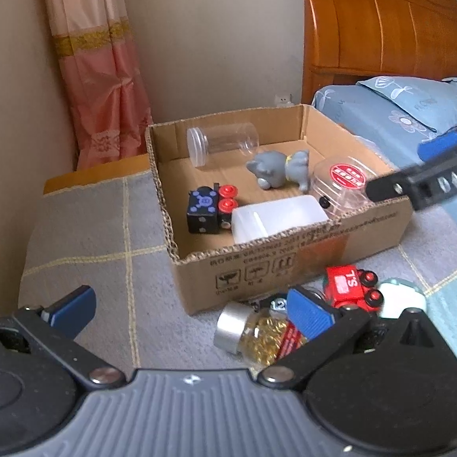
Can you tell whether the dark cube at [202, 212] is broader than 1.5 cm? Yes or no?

Yes.

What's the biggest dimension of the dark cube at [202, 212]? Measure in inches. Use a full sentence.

In the real world, the longest dimension of the dark cube at [202, 212] is about 2 in.

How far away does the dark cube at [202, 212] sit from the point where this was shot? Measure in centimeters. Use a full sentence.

Looking through the camera, the dark cube at [202, 212] is about 28 cm away.

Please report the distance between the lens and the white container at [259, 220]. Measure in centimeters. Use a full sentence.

Seen from the camera, the white container at [259, 220] lies at a depth of 25 cm.

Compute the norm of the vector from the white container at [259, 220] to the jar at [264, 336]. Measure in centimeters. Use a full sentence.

Measured point to point, the white container at [259, 220] and the jar at [264, 336] are 10 cm apart.

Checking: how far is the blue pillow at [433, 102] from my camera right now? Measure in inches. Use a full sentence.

The range from the camera to the blue pillow at [433, 102] is 29 in.

